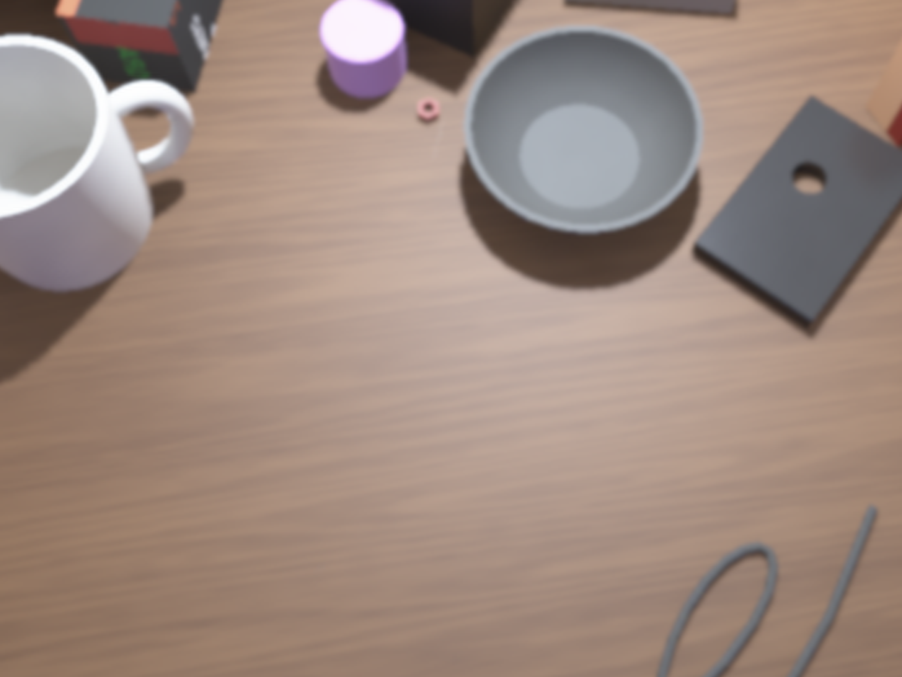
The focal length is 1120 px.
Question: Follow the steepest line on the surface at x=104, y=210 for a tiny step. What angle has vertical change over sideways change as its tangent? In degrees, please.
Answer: About 88°.

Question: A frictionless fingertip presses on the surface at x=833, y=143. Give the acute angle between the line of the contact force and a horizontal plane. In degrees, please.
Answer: About 90°.

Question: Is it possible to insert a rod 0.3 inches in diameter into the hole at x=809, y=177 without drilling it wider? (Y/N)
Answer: Y.

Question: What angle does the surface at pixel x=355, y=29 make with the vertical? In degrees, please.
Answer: About 90°.

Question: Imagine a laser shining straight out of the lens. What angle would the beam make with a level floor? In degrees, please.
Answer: About 69°.

